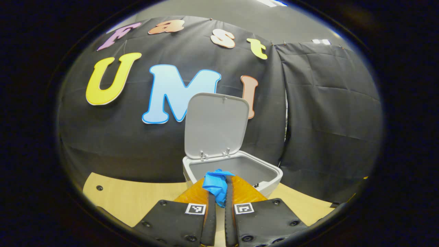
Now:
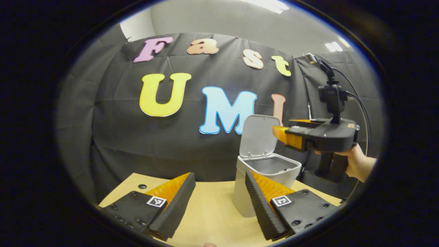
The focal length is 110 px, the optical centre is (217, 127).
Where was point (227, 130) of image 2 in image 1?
[179, 118]
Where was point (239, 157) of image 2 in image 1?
[185, 158]
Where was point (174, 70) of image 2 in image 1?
[126, 51]
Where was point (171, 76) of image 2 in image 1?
[120, 57]
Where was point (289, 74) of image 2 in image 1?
[265, 57]
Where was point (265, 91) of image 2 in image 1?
[233, 72]
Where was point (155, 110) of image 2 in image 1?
[98, 98]
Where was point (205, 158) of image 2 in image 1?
[155, 155]
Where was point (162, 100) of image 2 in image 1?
[105, 85]
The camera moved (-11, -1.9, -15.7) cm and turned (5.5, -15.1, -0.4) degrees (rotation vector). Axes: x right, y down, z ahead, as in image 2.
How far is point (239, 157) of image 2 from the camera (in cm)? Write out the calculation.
Match in image 1: (185, 158)
Lens distortion: too large to triangulate
Depth by eye ≈ 45.2 cm
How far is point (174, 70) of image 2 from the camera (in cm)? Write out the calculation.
Match in image 1: (126, 51)
Lens distortion: too large to triangulate
Depth by eye ≈ 60.5 cm
